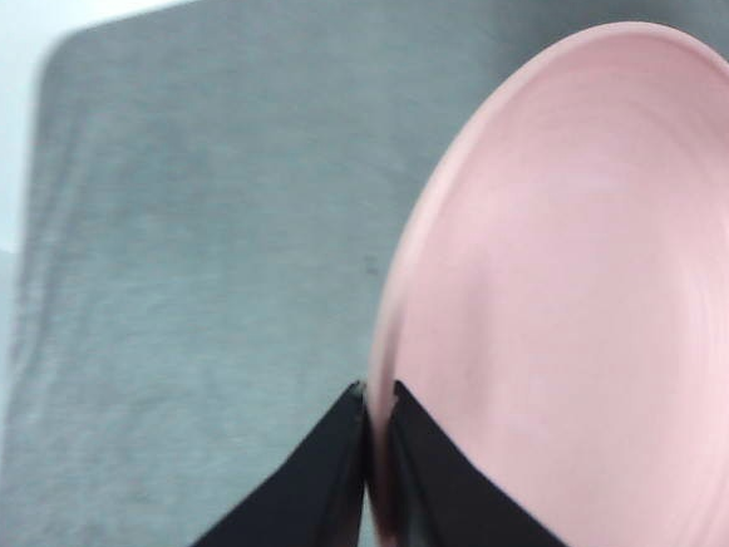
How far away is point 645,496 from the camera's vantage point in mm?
194

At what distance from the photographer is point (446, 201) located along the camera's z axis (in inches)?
5.03

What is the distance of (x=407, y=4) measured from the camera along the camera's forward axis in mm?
483

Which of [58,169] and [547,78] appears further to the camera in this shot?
[58,169]

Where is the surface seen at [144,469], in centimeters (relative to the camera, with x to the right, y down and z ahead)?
(-17.6, 15.8, 46.6)

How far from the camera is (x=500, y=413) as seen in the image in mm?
165

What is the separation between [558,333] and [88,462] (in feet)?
1.451

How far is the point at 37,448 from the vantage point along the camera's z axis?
0.502 meters

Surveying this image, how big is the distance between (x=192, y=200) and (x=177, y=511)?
0.841ft

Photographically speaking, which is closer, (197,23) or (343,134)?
(343,134)

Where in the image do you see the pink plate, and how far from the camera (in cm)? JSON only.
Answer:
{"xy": [595, 314], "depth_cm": 18.8}

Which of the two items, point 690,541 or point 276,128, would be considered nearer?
point 690,541

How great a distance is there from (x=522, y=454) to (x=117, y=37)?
1.915 ft

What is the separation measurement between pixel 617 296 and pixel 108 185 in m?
0.486

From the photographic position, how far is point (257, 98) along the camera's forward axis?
51.1 centimetres

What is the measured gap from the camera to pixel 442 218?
131mm

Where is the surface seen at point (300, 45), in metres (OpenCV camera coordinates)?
(-0.057, -0.203, 0.508)

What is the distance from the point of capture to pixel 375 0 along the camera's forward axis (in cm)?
49.3
